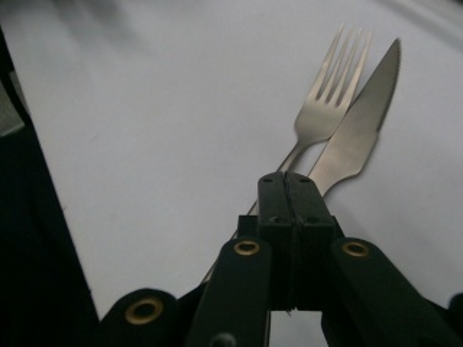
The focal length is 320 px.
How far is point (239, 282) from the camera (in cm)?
5.8
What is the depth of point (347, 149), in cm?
15.6
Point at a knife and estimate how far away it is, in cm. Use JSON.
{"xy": [342, 159], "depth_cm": 15.4}
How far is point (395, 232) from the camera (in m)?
0.14
